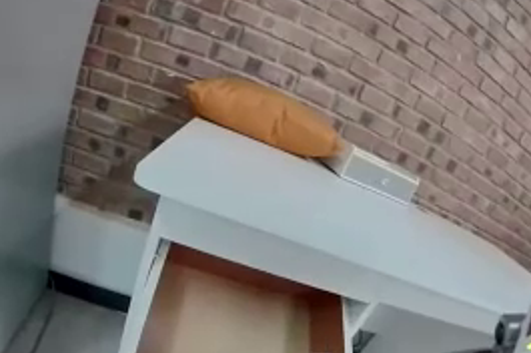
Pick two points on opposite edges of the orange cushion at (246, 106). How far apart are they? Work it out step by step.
Real size ≈ 36.9 cm
Edges: (189, 84), (340, 144)
Size in the image = √((340 - 189)² + (144 - 84)²) = 162 px
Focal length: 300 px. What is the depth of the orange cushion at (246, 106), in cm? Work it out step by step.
Depth = focal length · real size / size in the image = 300 · 36.9 / 162 = 68.3 cm
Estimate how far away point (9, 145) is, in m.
0.492
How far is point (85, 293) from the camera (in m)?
1.006
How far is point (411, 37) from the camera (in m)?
0.739
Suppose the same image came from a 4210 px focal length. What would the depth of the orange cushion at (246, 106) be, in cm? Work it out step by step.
Depth = focal length · real size / size in the image = 4210 · 36.9 / 162 = 958.9 cm
